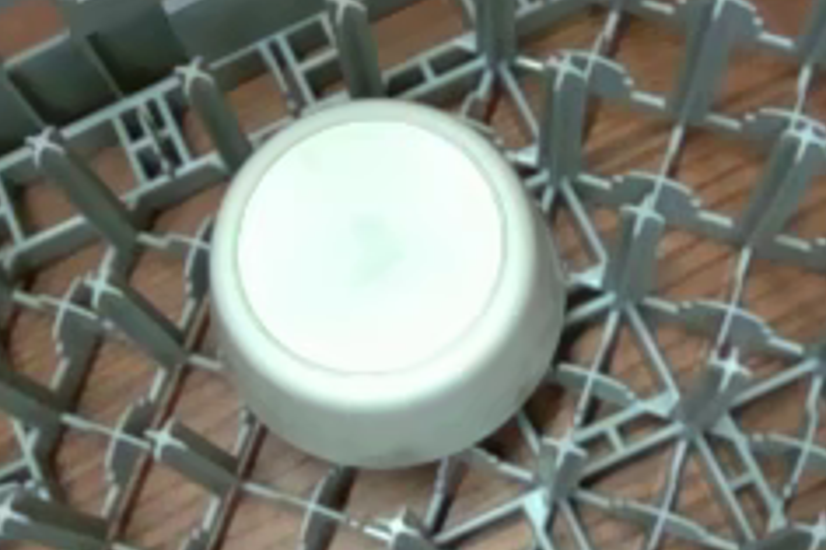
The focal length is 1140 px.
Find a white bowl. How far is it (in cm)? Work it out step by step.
Pixel: (386, 271)
Opposite edges: (386, 103), (386, 464)
Apparent size = 464 − 103 = 361 px
Real size ≈ 11.0 cm
Distance = focal length × real size ÷ apparent size = 1140 × 11.0 ÷ 361 = 34.7 cm
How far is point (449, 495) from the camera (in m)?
0.407
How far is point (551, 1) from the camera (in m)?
0.425
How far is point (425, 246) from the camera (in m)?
0.334
